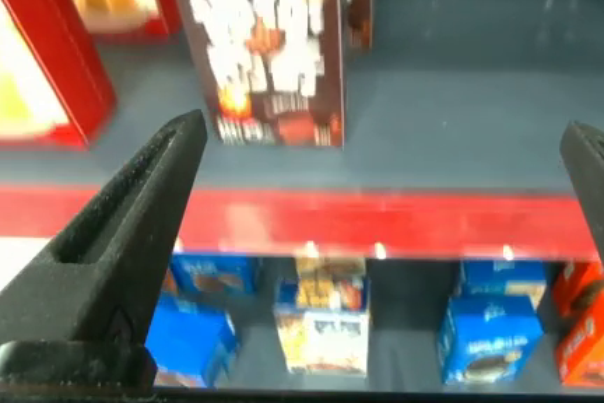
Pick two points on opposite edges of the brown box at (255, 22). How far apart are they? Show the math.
Real size: about 9.2 cm
Opposite edges: (183, 22), (340, 22)
Size in pixels = 340 - 183 = 157 px
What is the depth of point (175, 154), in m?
0.107
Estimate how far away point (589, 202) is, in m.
0.111
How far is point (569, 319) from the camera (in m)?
0.652
